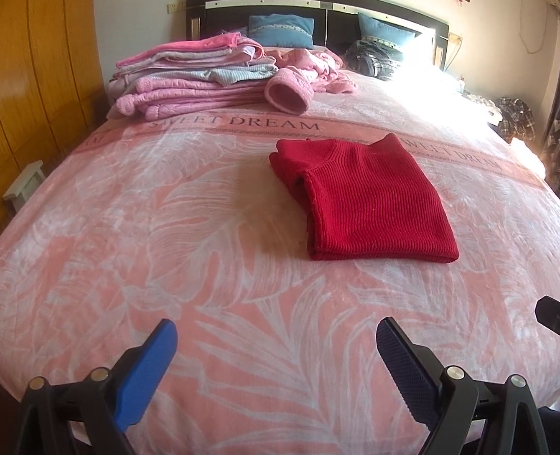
Question: Distance of point [444, 147] from the lens (mm)? Digits only.
Answer: 576

Question: Distance of point [339, 313] from the lens (mm)? Digits only.
Answer: 238

Question: Distance of point [349, 278] from the lens (mm)? Digits only.
Answer: 269

